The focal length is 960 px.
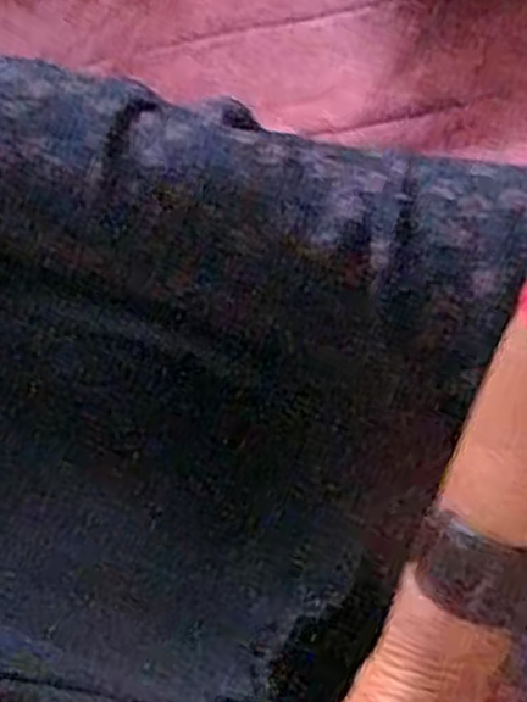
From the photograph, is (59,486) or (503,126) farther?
(503,126)

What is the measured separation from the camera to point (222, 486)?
53.3cm

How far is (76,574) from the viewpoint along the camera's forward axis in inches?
20.91

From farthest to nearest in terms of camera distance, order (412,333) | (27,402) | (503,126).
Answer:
(503,126) → (27,402) → (412,333)

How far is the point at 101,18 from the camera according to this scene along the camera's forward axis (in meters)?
0.706

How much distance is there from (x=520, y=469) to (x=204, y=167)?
0.252 metres

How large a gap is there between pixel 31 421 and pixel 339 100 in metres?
0.320

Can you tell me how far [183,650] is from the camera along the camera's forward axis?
0.504 meters

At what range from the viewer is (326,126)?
0.685 meters

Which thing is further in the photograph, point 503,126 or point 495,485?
point 503,126

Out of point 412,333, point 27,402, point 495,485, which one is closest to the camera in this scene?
point 495,485

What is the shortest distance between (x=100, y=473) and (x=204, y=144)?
0.196 meters

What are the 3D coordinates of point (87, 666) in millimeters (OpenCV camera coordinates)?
(-94, 169, 506)

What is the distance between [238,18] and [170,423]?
1.100 feet

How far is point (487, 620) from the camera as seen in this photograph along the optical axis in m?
0.382

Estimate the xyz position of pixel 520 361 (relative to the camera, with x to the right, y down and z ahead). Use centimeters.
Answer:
(10.1, 0.4, 37.9)

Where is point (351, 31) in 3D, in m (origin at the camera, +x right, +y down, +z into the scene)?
(0.065, -0.234, 0.707)

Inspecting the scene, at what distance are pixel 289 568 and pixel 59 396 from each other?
0.169 meters

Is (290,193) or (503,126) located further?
(503,126)

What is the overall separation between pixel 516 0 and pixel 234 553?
1.451ft

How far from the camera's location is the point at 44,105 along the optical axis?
1.928ft

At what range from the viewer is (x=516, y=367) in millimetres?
380

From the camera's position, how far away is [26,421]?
0.563 m
